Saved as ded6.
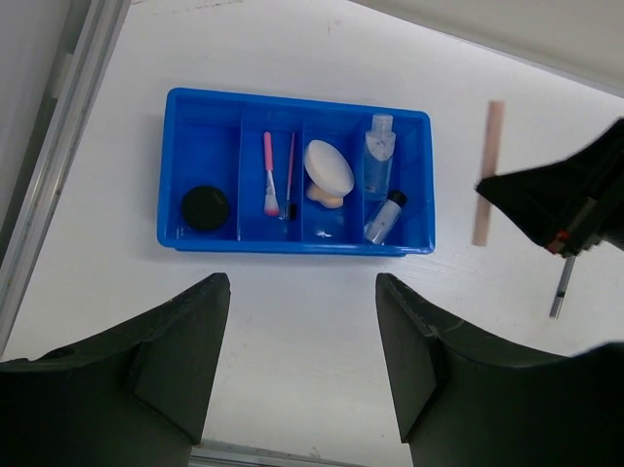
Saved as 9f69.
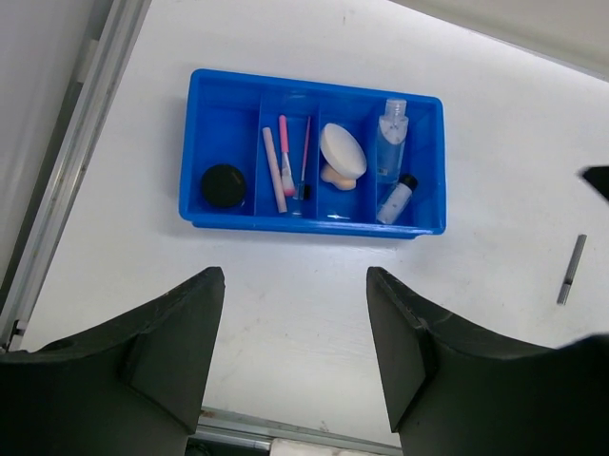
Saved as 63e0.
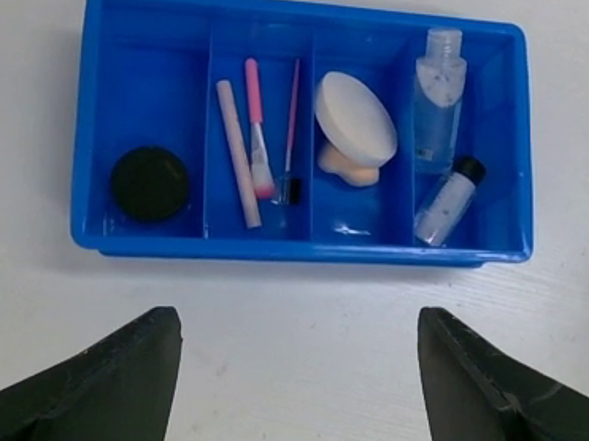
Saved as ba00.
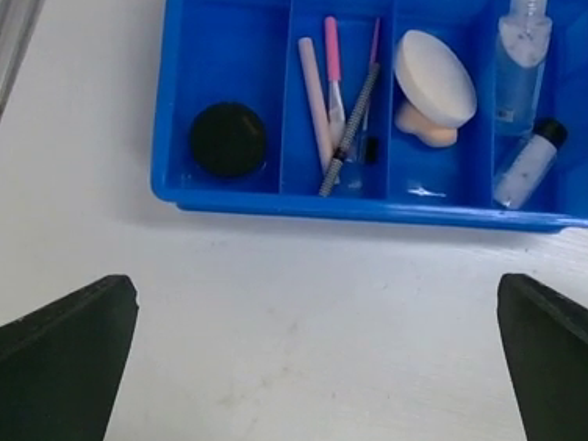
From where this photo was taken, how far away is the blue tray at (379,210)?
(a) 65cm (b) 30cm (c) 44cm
(c) 44cm
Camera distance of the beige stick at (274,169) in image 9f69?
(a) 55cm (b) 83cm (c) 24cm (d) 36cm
(a) 55cm
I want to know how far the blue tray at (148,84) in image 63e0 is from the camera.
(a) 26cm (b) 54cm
(b) 54cm
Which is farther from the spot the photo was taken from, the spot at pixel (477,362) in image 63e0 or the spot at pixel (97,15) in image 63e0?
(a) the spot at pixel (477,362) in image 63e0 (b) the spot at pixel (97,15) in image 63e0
(b) the spot at pixel (97,15) in image 63e0
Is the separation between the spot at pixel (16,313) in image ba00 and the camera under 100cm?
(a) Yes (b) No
(a) Yes
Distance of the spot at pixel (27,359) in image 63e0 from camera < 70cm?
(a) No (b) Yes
(b) Yes
